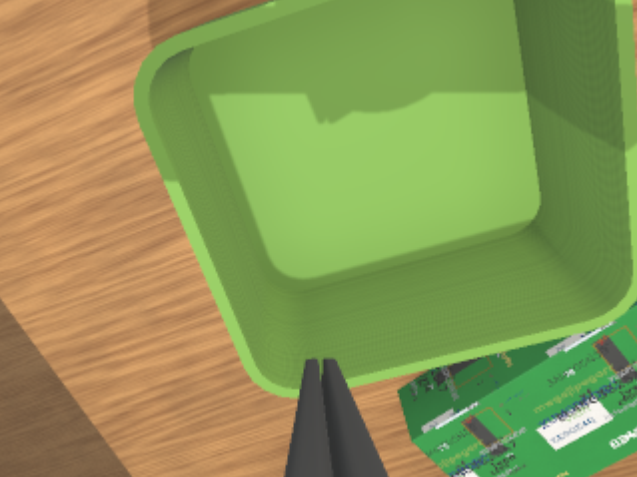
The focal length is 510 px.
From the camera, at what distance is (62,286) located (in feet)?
0.943

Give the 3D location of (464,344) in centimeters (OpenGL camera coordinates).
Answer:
(6.1, -4.4, -22.4)

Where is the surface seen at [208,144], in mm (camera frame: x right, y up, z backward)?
(-53, 46, -239)

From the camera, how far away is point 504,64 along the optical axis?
0.243m

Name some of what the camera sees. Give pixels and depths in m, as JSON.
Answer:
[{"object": "bin", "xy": [414, 154], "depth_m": 0.261}, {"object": "box", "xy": [620, 370], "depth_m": 0.282}]

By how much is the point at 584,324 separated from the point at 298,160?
144 millimetres

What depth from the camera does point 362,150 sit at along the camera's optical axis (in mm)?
258

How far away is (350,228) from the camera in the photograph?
0.278 m

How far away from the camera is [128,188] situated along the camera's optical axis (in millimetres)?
263

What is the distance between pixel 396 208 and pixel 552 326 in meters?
0.092

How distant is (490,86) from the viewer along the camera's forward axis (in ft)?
0.812

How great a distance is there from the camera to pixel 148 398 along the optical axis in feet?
1.076

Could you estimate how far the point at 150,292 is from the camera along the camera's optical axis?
0.292 m
